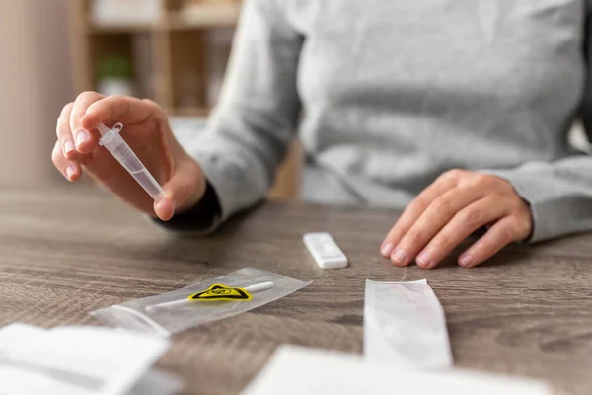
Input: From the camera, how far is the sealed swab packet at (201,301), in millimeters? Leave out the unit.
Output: 529
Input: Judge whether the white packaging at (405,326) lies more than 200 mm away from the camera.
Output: yes
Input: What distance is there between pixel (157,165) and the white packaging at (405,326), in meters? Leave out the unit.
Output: 0.263
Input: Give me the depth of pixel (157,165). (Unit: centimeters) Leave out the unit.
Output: 66.8
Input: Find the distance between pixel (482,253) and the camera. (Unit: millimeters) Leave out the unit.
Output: 610
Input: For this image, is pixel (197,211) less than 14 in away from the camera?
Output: no
